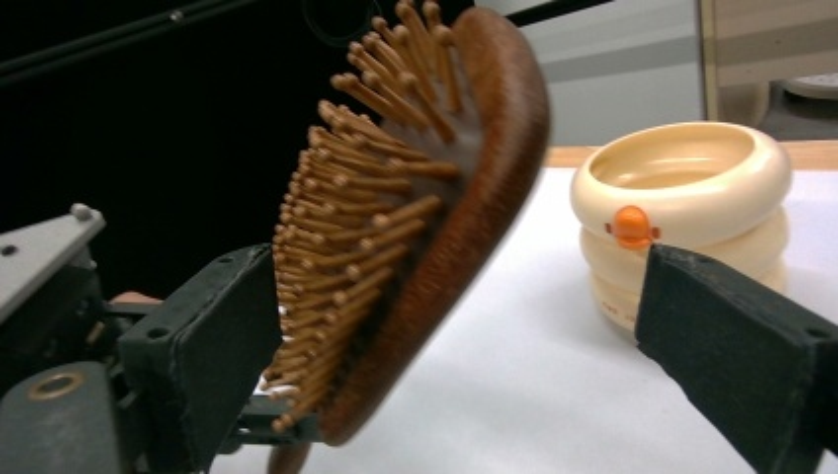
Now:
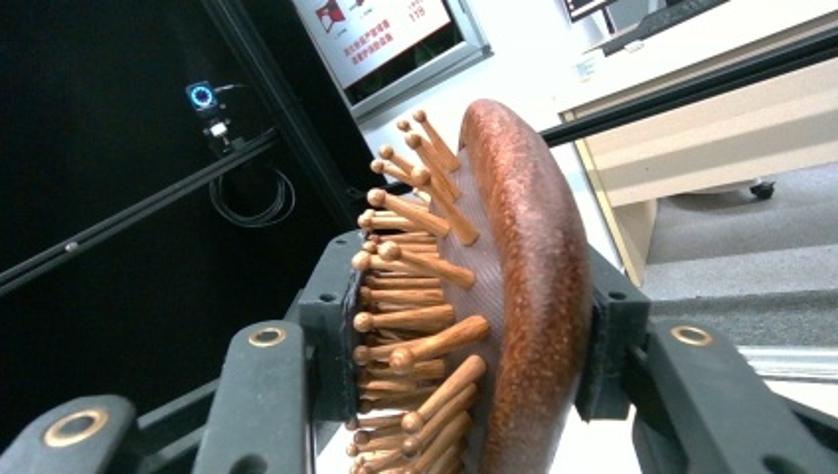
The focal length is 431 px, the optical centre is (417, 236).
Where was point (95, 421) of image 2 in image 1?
on the gripper
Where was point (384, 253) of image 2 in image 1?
moved
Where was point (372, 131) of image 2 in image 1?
out of view
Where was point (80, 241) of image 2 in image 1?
[185, 15]
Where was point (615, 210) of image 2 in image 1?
[721, 92]
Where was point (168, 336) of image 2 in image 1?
[252, 133]
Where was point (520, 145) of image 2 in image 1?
moved
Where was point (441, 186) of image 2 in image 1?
moved
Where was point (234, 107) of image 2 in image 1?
out of view
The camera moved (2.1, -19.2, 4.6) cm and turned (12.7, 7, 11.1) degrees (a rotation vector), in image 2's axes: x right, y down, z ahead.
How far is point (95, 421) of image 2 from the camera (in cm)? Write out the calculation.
Match in image 1: it moves with the camera, so can't triangulate
Depth ≈ 5.7 cm
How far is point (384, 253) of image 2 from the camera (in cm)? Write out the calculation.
Match in image 1: it moved, so can't triangulate
Depth ≈ 8.9 cm
